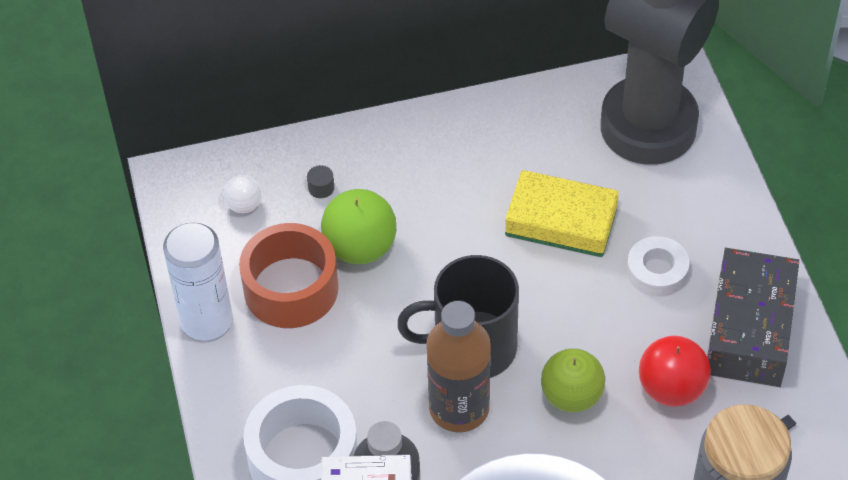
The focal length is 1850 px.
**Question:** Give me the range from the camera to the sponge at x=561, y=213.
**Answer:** 1.89 m.

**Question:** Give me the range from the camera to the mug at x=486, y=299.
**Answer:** 1.84 m.

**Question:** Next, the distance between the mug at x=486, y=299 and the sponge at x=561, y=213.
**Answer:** 0.13 m.

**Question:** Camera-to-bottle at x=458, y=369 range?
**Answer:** 1.69 m.

